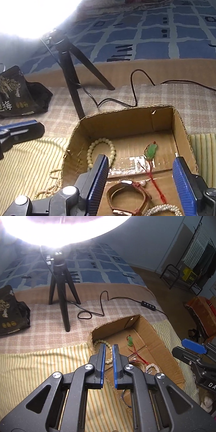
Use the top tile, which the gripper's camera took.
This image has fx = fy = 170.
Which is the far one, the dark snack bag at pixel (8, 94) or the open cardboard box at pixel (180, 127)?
the dark snack bag
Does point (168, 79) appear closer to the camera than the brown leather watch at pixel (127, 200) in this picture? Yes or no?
no
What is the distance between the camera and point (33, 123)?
180 mm
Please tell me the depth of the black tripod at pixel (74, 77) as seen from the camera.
347 mm
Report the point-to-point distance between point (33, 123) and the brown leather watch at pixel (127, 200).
171 mm
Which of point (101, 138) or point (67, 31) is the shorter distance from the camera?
point (101, 138)
